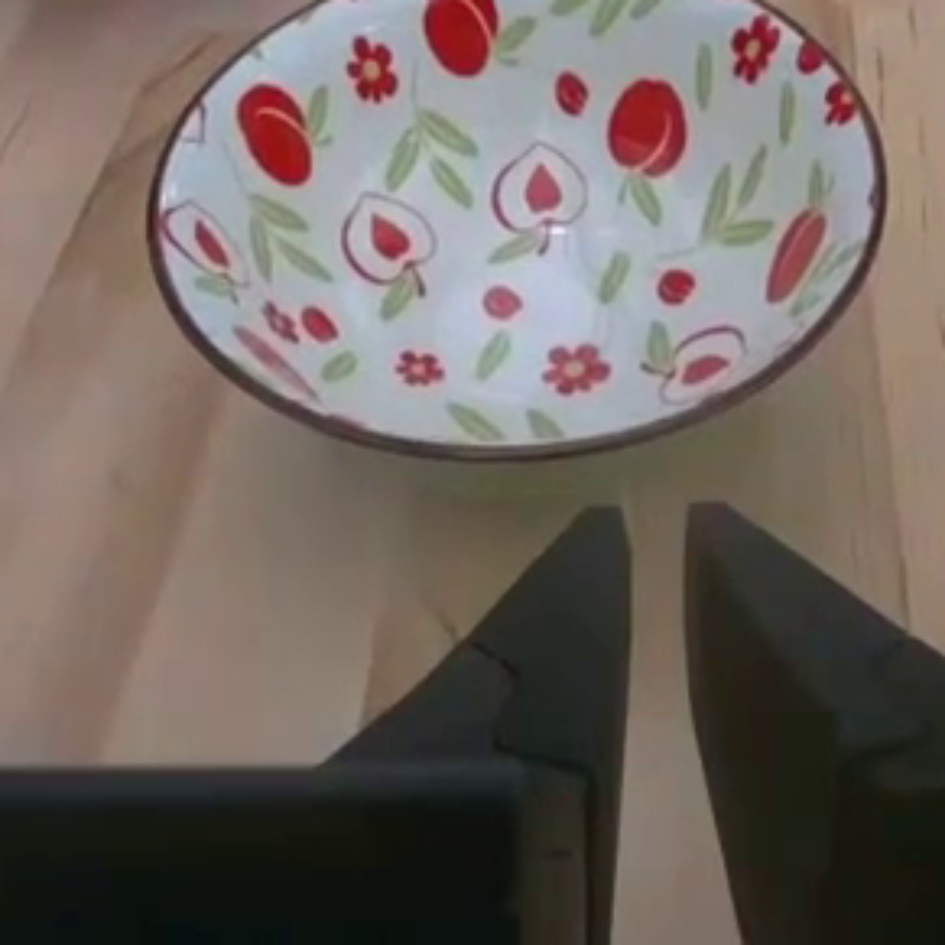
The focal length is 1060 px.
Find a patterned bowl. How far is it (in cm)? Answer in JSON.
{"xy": [517, 186], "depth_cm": 22.6}
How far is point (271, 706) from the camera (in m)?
0.178
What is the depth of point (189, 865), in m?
0.036
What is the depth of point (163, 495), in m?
0.204
